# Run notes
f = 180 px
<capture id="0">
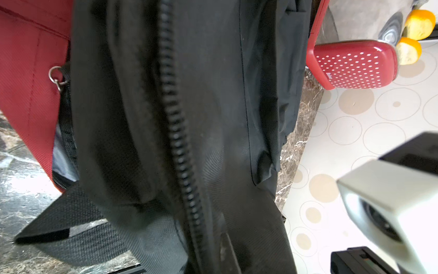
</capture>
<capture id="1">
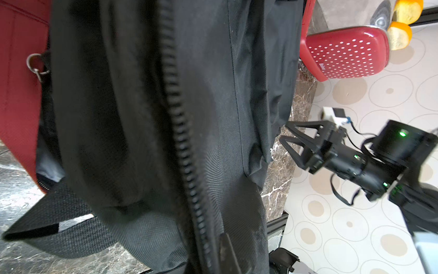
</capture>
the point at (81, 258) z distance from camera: 24 centimeters
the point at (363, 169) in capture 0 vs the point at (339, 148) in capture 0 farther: The point at (339, 148) in capture 0
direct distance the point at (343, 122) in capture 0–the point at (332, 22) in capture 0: 38 centimeters
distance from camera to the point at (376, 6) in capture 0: 42 centimeters
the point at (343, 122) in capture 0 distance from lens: 72 centimeters
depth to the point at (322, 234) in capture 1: 70 centimeters
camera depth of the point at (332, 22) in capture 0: 48 centimeters
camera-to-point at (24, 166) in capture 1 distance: 12 centimeters
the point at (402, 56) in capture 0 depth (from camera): 45 centimeters
